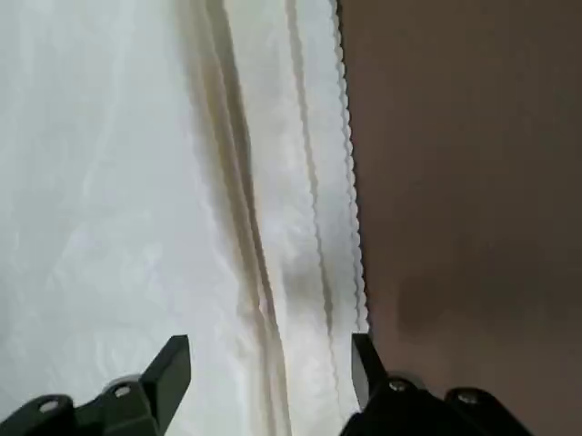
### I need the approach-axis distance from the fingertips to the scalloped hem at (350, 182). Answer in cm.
2 centimeters.

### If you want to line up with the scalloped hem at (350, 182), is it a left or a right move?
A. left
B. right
B

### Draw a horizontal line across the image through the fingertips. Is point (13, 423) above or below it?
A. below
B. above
A

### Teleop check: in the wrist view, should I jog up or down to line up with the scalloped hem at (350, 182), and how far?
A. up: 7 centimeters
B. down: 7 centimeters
A

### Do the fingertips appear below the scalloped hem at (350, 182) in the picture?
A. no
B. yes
B

